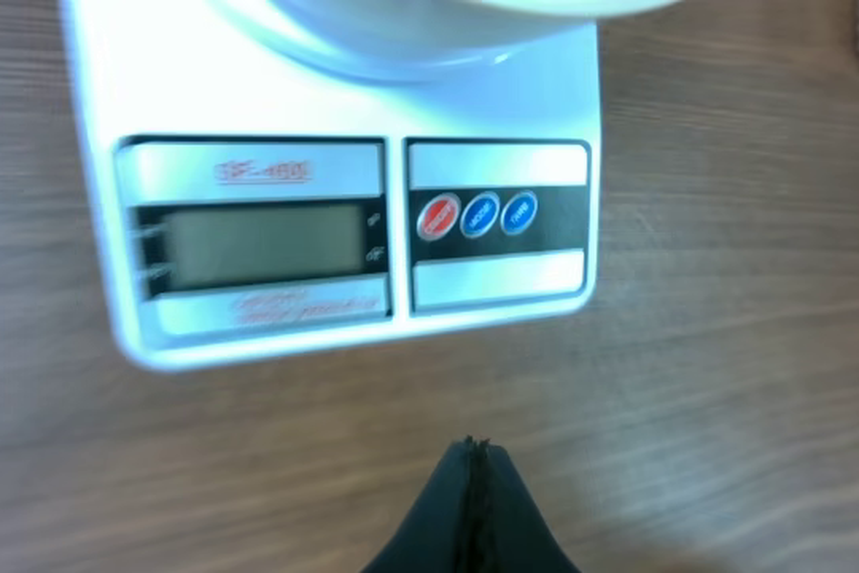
<question>If this photo were cut into a left photo and a right photo, which one, right or left, would the display mostly fit into?
A: right
B: left</question>
<answer>B: left</answer>
<question>If someone blew on the display from the side facing the middle of the photo, which way would it drift in the image, right or left?
A: right
B: left</question>
<answer>B: left</answer>
